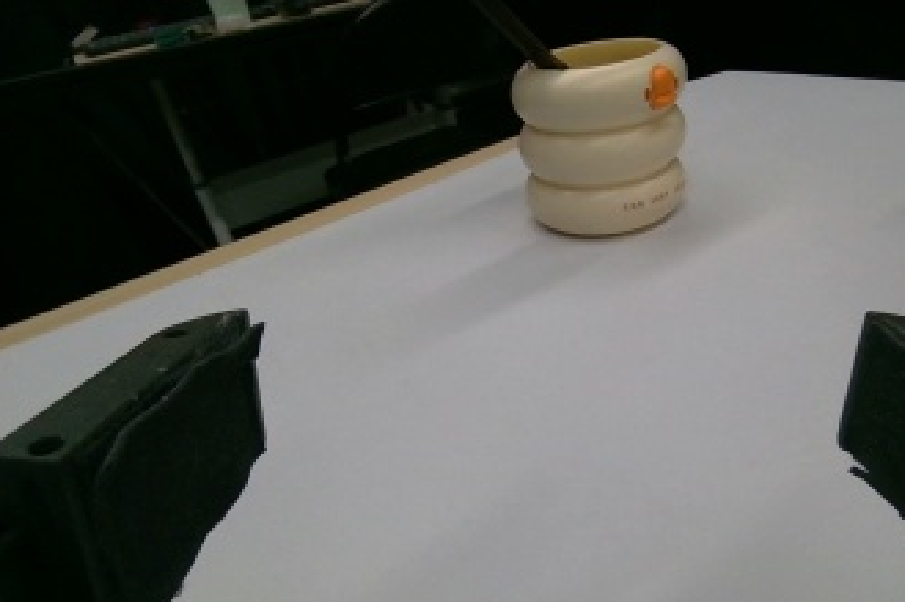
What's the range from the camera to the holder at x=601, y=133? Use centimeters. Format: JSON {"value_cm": 33.4}
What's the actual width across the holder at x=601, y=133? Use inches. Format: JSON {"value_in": 3.8}
